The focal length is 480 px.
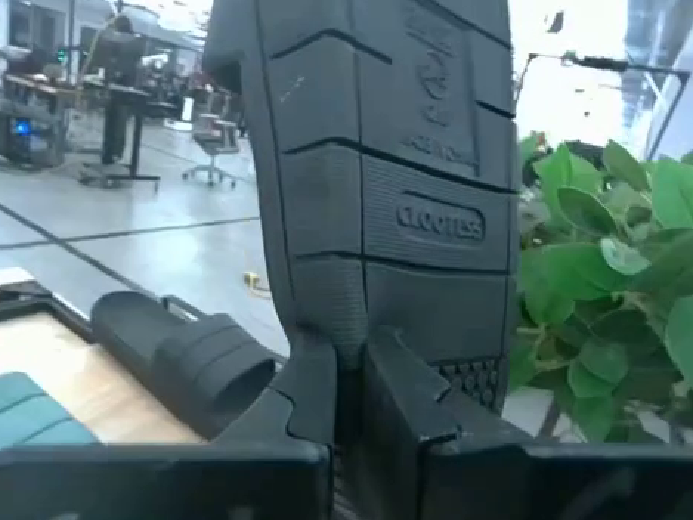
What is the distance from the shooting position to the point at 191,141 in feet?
19.291

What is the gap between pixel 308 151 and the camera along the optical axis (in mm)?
102

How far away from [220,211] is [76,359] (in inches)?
176.85

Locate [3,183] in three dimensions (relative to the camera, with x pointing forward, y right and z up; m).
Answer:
(3.787, -2.927, 0.651)

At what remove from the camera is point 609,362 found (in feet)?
0.770

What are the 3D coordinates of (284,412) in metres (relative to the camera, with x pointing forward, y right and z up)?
(0.065, -0.009, -0.021)

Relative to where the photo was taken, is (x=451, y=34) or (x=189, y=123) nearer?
(x=451, y=34)

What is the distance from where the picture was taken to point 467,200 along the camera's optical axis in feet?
0.410

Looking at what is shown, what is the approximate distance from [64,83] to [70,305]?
4852mm

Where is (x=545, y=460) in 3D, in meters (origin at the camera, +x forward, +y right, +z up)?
(0.037, 0.015, -0.015)

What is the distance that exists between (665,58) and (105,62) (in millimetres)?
4842

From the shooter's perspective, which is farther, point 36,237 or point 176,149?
point 176,149

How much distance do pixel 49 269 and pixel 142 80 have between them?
2929 mm

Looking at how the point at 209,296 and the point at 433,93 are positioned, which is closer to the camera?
the point at 433,93

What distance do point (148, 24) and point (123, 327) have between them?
17.372 feet

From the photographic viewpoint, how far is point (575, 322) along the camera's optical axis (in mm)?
231

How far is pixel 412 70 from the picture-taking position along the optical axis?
4.52 inches

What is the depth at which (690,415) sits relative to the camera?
0.232m

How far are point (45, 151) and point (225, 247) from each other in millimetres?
2399

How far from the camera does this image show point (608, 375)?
0.236m

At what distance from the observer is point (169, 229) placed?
12.749 ft

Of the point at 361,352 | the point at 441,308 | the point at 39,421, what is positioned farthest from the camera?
the point at 39,421

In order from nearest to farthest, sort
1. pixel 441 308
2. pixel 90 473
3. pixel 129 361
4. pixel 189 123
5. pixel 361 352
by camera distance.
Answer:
pixel 90 473, pixel 361 352, pixel 441 308, pixel 129 361, pixel 189 123
